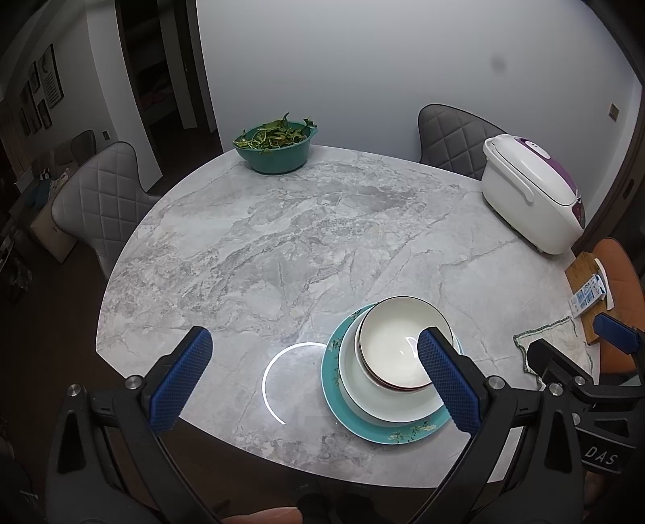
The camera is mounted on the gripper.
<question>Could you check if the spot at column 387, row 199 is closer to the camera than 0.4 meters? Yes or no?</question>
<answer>No.</answer>
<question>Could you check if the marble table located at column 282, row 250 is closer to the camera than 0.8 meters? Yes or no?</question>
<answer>Yes.</answer>
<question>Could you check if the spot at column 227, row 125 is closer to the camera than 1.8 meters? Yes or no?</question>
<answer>Yes.</answer>
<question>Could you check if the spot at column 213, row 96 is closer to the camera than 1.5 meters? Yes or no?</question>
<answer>Yes.</answer>
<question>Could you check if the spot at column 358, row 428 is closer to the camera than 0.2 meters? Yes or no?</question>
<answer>No.</answer>
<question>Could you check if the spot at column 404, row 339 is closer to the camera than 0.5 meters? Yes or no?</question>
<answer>Yes.</answer>
